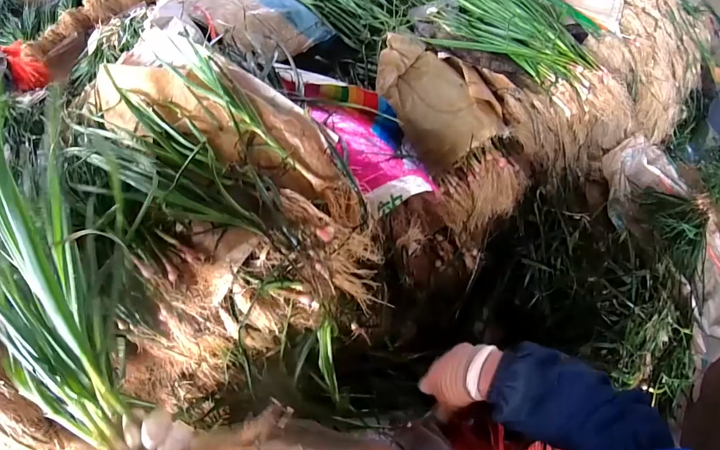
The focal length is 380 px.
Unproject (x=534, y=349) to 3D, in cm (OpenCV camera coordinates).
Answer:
(19.6, 13.1, 36.3)

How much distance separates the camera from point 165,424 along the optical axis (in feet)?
0.776

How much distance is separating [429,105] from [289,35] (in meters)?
0.417

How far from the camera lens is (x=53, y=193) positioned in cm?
28.4

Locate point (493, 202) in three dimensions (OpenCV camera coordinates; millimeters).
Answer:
(266, -46, 709)

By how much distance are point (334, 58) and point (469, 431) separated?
826 millimetres

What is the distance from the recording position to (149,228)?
0.465 metres

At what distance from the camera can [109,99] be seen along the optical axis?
56.9 cm

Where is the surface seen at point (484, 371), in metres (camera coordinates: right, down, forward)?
(0.142, 0.154, 0.371)

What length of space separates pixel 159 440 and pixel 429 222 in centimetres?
58.1

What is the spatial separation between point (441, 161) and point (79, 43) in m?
1.742

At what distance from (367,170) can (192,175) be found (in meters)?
0.248

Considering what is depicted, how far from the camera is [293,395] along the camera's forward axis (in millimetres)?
556

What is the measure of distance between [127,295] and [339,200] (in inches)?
12.92

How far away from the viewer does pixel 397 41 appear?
738 mm

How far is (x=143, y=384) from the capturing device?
477 mm

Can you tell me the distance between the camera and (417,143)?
70.7 centimetres

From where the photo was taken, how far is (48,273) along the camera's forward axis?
0.179m
